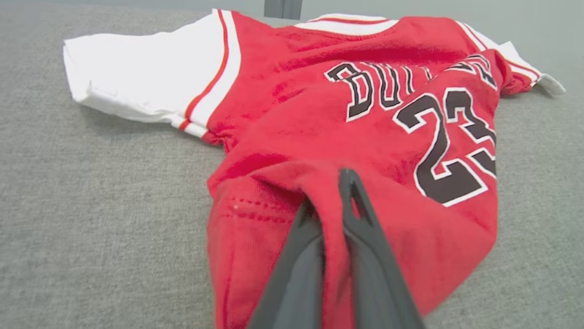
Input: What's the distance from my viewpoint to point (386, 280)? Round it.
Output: 0.06 meters
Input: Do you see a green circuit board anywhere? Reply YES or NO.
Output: NO
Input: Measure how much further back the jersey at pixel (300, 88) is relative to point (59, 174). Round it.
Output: 0.04 meters
